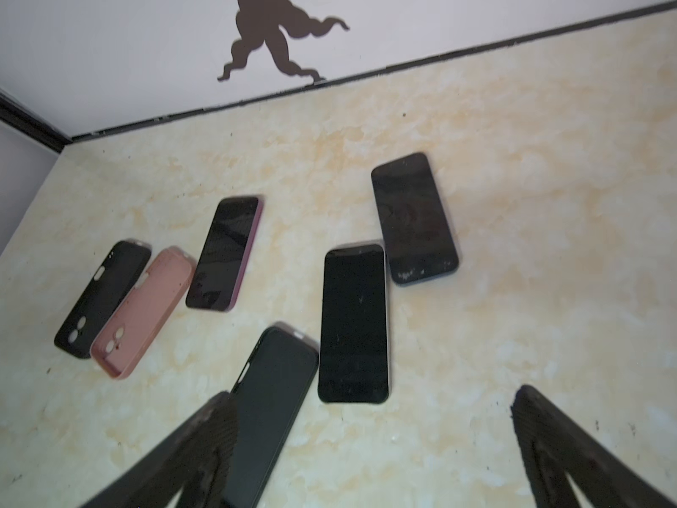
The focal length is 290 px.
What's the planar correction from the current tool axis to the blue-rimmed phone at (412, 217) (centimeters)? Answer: The gripper should go 4.7cm right and 3.2cm down.
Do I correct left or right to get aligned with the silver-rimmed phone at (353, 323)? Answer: I'd say left.
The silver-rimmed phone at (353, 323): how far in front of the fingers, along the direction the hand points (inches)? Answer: Approx. 6.3in.
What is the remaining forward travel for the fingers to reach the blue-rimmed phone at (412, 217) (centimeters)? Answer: 23.0cm along the approach axis.
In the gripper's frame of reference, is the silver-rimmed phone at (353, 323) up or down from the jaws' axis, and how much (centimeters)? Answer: The gripper should go 11.1cm down.
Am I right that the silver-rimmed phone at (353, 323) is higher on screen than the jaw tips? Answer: Yes.
